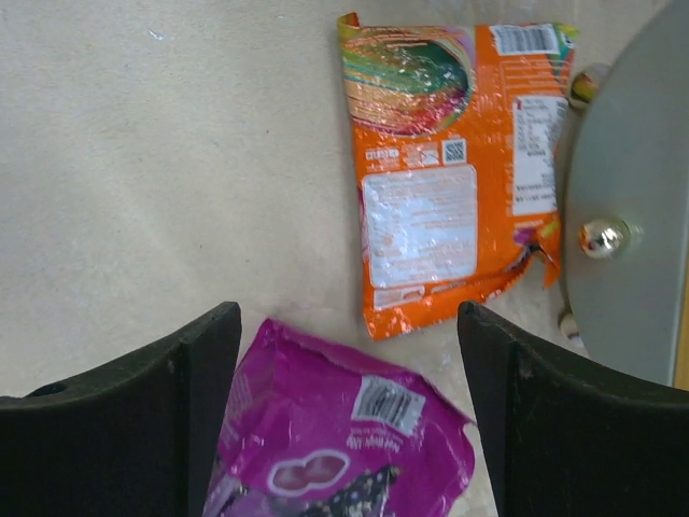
- How far should the jaws open to grab the orange packet located at 458,108? Use a full sentence.
- The real-world width of the orange packet located at 458,108 is close to 10.4 cm.
- longest dimension the orange packet located at 458,108
Use a full sentence.
- The longest side of the orange packet located at 458,108 is approximately 15.2 cm.
- In three-dimensional space, how far apart are the orange packet located at 458,108 and the purple packet located at 336,431? Use a full sentence.
- As the crow flies, the orange packet located at 458,108 to the purple packet located at 336,431 is 16.7 cm.
